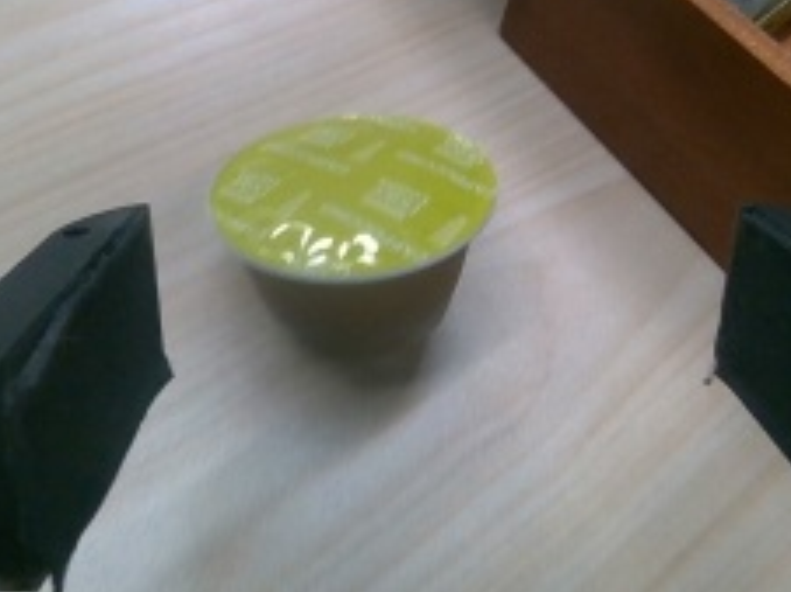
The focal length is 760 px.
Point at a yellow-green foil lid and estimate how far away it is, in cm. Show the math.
Position in the image: (355, 194)
Endpoints: (211, 197), (495, 197)
Size in the image = 495 - 211 = 284 px
Real size ≈ 5.1 cm
Depth = focal length × real size / size in the image = 760 × 5.1 / 284 = 13.6 cm
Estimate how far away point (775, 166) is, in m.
0.15
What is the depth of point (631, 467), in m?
0.15
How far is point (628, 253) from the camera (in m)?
0.18
